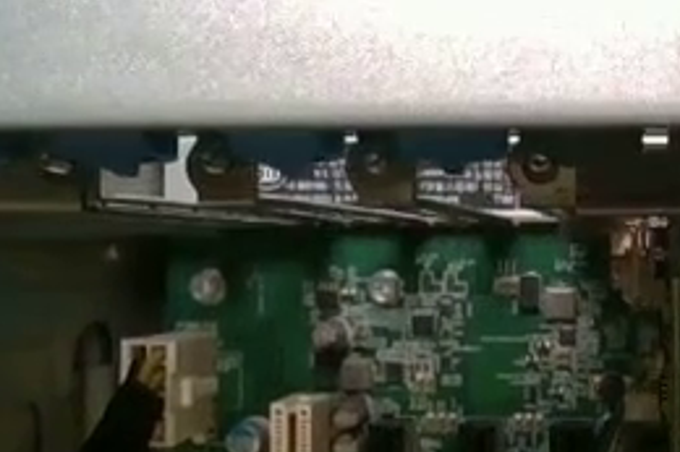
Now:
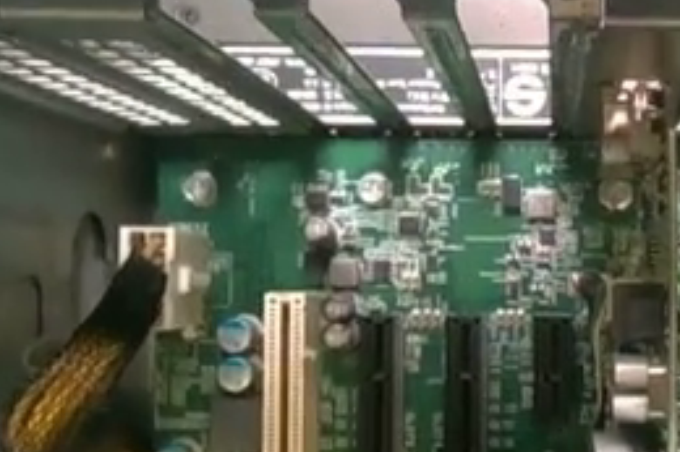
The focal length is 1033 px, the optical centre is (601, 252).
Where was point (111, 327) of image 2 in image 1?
out of view
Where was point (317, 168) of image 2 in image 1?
[328, 265]
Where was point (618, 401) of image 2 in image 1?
out of view
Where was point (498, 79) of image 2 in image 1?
hidden
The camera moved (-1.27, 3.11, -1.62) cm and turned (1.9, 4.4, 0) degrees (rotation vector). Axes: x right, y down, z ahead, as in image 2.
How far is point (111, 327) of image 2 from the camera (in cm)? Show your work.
Match in image 1: out of view, so can't triangulate
Estimated depth ≈ 18.5 cm
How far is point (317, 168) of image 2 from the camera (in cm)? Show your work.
Match in image 1: (328, 265)
Lens distortion: small
Corrected for the turn = (328, 265) rotated by (-1.9, -4.4, 0) degrees = (241, 300)
Disparity in y = 300 - 168 = 132 px
Pixels from centre = 300 - 252 = 48 px
Depth = (focal length · move down - pixels from centre · move ahead) / disparity = (1033 · 3.11 - 48 · (-1.62)) / 132 = (3212.63 - (-77.76)) / 132 = 3290.39 / 132 = 24.9 cm
